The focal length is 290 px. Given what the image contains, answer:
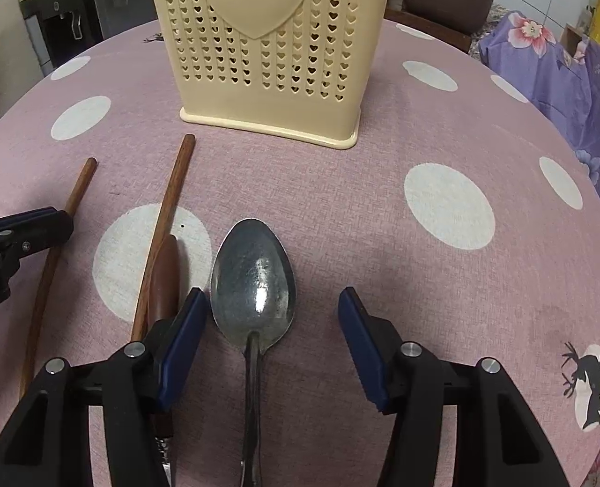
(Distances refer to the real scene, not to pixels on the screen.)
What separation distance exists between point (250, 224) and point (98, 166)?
134 mm

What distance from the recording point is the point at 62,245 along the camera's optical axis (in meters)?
0.13

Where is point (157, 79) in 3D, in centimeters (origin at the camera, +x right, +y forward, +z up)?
(-13.8, 22.5, 16.1)

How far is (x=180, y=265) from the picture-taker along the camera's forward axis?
0.13 m

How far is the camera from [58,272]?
0.395ft

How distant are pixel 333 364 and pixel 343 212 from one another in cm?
8.1

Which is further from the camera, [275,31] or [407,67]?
[407,67]

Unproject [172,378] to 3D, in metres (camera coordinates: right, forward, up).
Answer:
(-0.036, 0.071, -0.040)

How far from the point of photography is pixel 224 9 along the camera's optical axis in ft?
0.36

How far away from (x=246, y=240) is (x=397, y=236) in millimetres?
82

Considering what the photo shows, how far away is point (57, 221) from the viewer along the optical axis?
0.12 meters

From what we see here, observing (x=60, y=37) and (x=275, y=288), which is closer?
(x=275, y=288)

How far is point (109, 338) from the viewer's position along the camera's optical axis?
10.9cm

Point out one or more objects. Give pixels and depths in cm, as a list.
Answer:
- spoon (254, 279): 11.4 cm

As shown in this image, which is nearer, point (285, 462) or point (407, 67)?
point (285, 462)

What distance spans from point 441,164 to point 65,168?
282 mm

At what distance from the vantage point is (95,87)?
8.66 inches

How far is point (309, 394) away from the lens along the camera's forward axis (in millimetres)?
109
